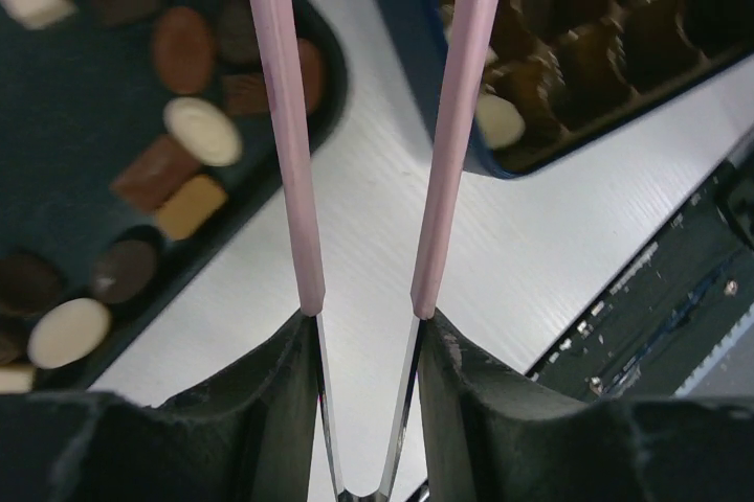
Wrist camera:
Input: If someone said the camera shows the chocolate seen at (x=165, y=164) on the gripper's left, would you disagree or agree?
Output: agree
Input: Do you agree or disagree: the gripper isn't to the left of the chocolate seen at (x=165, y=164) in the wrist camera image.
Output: agree
